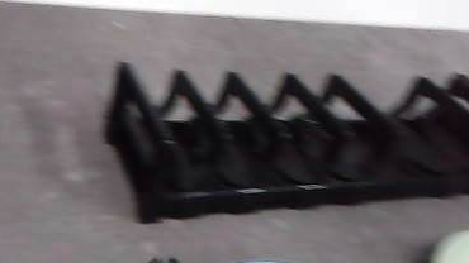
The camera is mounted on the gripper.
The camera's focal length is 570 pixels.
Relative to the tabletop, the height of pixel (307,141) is 3.6 centimeters.
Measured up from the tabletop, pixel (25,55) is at 0.0 centimeters.
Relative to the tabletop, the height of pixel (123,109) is 3.8 centimeters.
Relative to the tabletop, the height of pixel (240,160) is 2.4 centimeters.
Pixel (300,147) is 3.1 centimeters above the tabletop.
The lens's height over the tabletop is 29.2 centimeters.
